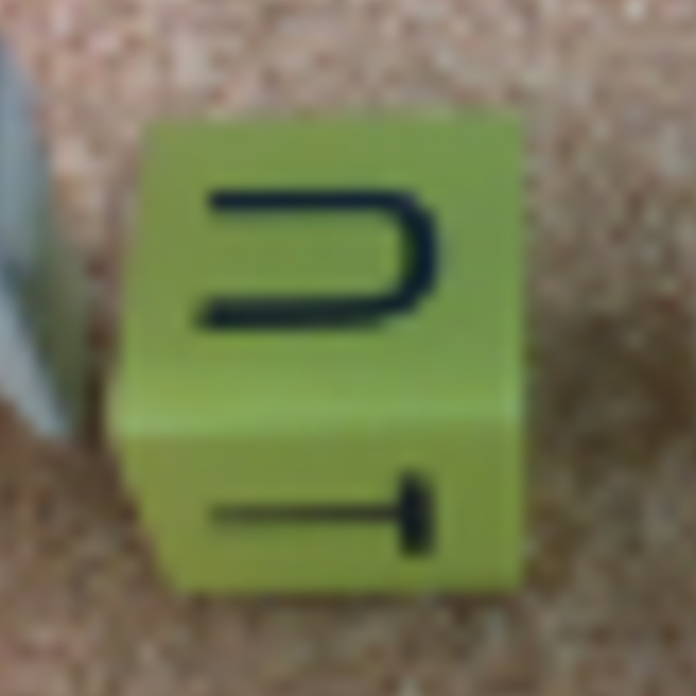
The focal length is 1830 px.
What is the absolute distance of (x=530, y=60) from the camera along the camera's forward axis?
0.693 ft

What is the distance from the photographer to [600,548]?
7.05 inches

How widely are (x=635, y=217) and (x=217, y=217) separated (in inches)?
2.29

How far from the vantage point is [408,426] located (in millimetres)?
150

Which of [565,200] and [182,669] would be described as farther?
[565,200]

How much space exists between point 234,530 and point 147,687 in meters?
0.020

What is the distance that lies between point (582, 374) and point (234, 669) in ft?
0.155

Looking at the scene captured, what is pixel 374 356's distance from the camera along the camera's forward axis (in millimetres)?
152

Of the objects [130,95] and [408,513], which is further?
[130,95]

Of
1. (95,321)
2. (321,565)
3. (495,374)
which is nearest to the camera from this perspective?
(495,374)

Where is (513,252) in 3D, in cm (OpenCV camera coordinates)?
(1.4, -0.8, 15.6)

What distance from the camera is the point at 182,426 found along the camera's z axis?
0.151 m

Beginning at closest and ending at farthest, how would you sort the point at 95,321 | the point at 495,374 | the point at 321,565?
the point at 495,374, the point at 321,565, the point at 95,321

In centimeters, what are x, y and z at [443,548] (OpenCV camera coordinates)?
(0.9, 1.8, 16.8)

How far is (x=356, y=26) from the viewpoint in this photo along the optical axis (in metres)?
0.215

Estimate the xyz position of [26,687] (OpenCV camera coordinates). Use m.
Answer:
(-0.030, 0.032, 0.175)

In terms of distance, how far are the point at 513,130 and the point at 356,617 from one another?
0.163ft

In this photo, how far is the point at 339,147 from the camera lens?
16.3 centimetres

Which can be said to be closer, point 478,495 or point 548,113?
point 478,495

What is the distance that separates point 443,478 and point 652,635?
32mm

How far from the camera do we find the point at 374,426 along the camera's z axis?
0.150 m

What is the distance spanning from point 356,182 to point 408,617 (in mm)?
44

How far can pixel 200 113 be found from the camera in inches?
8.26
